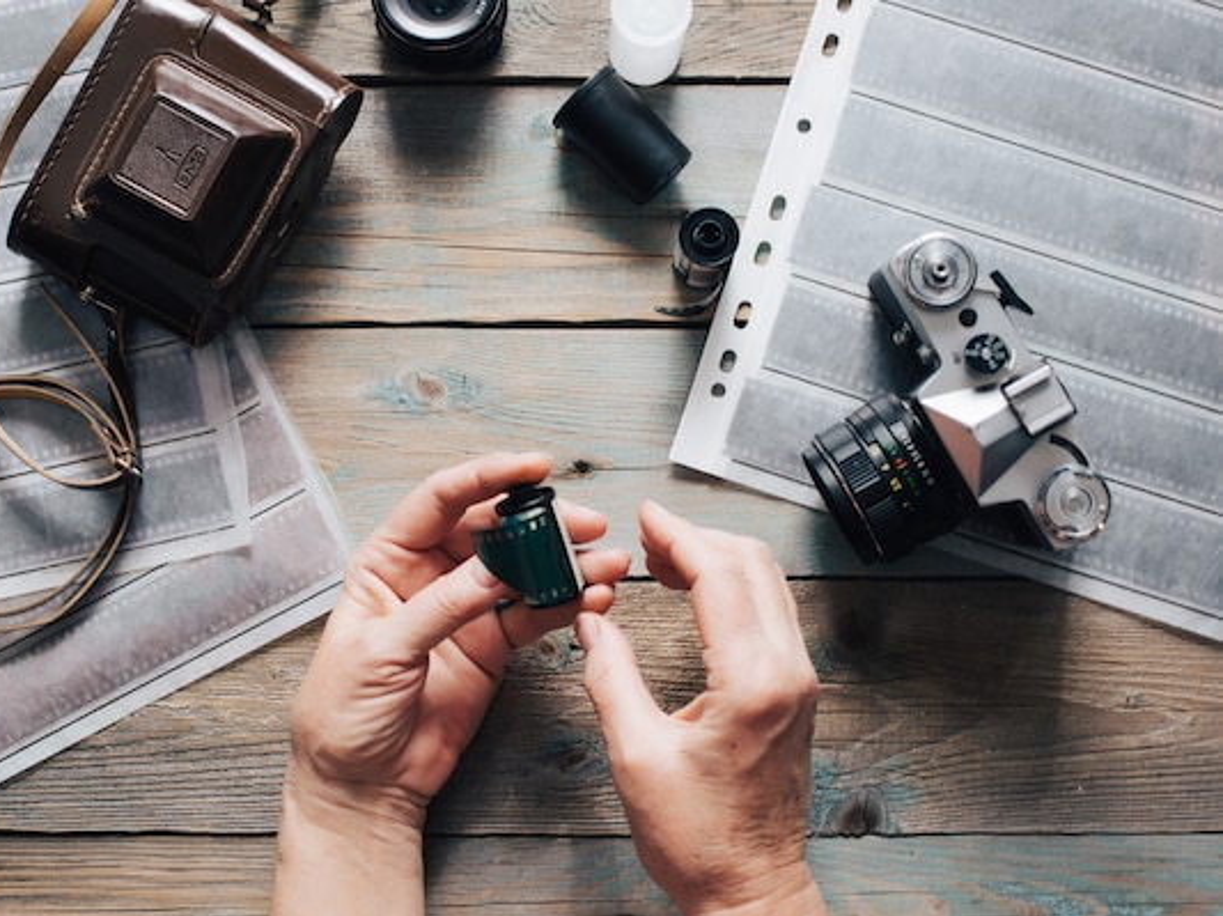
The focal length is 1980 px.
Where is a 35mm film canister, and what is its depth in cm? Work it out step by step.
Pixel: (620, 136)
Edge pixels: (574, 92), (668, 180)
Span in pixels = √((668 − 574)² + (180 − 92)²) = 129 px
True span ≈ 5.2 cm
Depth = focal length × true span ÷ span in pixels = 1980 × 5.2 ÷ 129 = 79.8 cm
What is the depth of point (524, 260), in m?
0.835
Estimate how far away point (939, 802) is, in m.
0.828
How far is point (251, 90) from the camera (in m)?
0.784
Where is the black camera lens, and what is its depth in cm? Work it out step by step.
Pixel: (886, 478)
Edge pixels: (843, 423), (930, 538)
Span in pixels = √((930 − 843)² + (538 − 423)²) = 144 px
True span ≈ 5.6 cm
Depth = focal length × true span ÷ span in pixels = 1980 × 5.6 ÷ 144 = 77.0 cm
